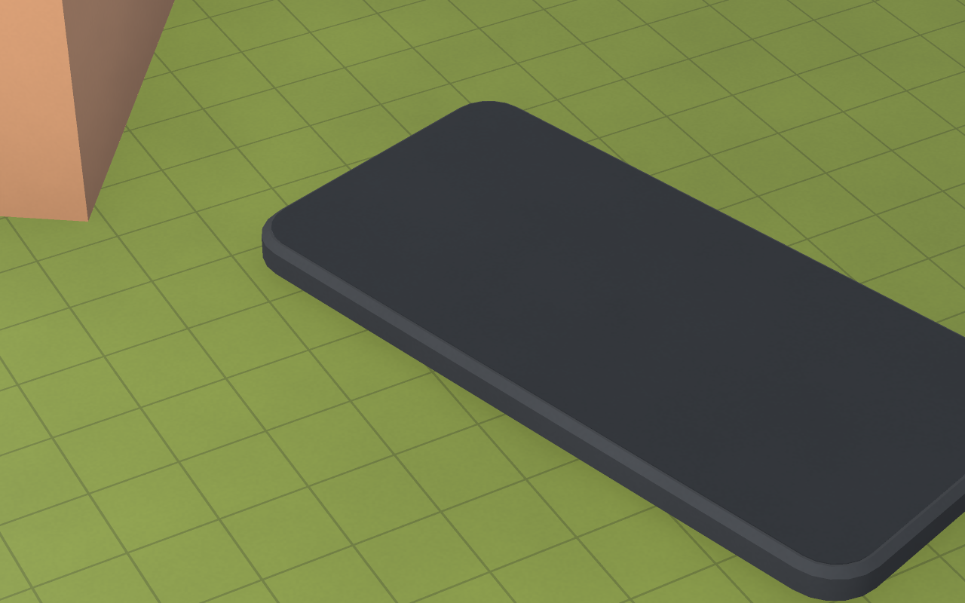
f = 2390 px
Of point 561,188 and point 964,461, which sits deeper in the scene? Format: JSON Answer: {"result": "point 561,188"}
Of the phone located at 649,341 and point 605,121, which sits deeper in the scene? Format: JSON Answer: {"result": "point 605,121"}
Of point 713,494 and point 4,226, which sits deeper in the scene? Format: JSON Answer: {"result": "point 4,226"}
